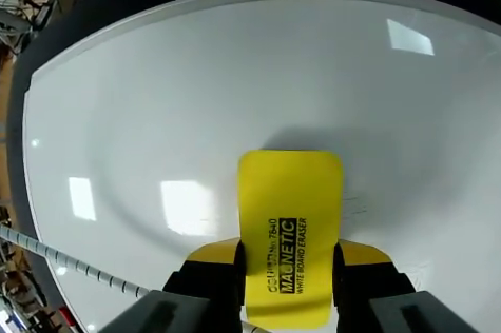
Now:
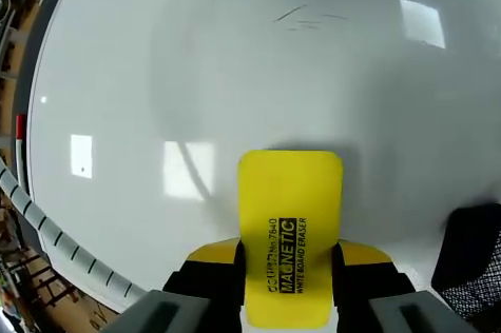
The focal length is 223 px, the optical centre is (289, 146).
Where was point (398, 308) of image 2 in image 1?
on the gripper
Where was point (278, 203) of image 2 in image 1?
moved
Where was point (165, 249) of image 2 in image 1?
out of view
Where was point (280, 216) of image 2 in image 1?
moved
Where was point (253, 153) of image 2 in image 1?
moved
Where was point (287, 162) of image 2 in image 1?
moved
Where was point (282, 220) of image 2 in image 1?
moved
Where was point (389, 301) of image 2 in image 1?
on the gripper
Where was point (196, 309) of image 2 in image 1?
on the gripper
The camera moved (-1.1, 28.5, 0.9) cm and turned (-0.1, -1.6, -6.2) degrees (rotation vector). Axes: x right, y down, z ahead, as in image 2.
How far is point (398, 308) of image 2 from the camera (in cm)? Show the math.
Same point in image 1: it moves with the camera, so can't triangulate
Estimated depth ≈ 4.8 cm
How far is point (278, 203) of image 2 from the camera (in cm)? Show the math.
Same point in image 1: it moved, so can't triangulate
Estimated depth ≈ 9.4 cm
